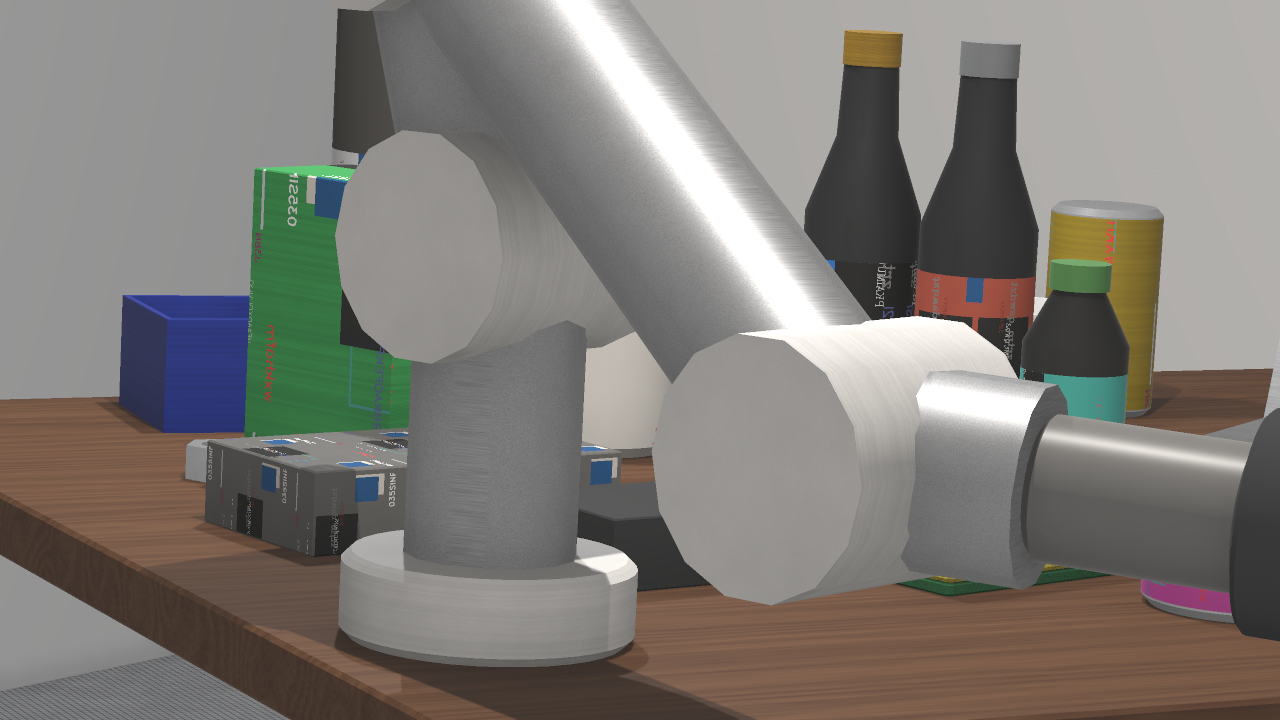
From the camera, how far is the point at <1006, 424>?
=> 133cm
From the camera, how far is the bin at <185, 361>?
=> 209cm
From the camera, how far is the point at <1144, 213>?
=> 231cm
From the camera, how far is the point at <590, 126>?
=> 146cm
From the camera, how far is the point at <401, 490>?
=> 179cm
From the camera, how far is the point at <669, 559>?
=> 174cm
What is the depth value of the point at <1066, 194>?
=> 485cm
